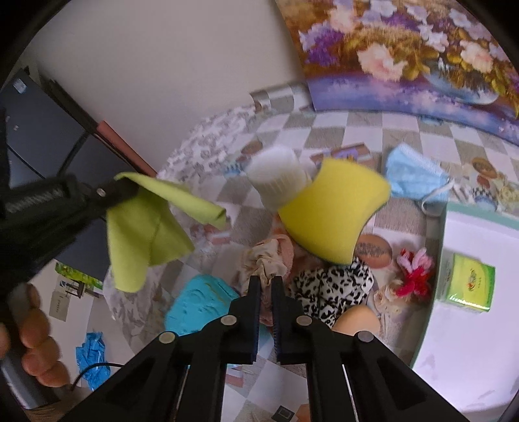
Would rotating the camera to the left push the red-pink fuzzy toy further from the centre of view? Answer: Yes.
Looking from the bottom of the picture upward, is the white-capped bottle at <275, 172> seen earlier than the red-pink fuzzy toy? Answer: No.
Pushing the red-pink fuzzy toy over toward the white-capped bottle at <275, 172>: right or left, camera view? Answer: Left.
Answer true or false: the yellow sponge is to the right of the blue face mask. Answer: False.
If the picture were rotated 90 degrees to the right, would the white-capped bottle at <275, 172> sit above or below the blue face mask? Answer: Above.
